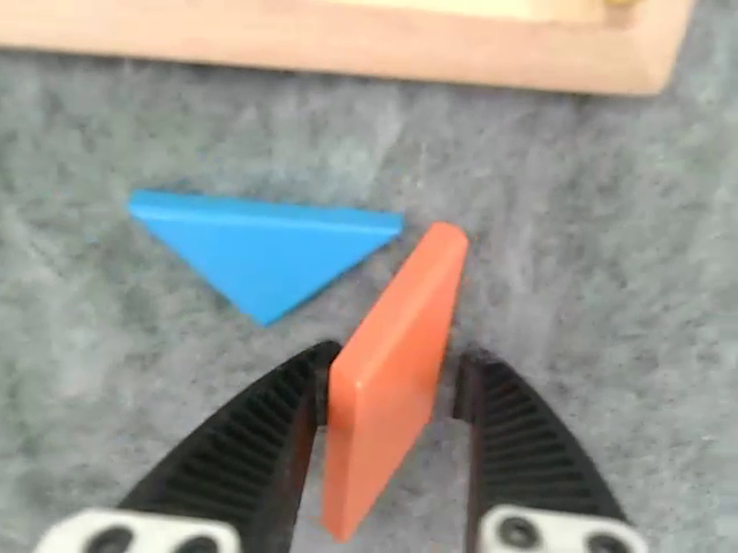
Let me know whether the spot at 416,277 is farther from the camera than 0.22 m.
no

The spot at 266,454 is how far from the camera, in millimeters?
91 mm

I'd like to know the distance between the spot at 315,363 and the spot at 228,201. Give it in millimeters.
40 mm

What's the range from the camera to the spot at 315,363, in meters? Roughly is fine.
0.12 m

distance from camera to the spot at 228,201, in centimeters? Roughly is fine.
10 cm

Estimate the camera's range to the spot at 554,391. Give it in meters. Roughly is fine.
0.14 m

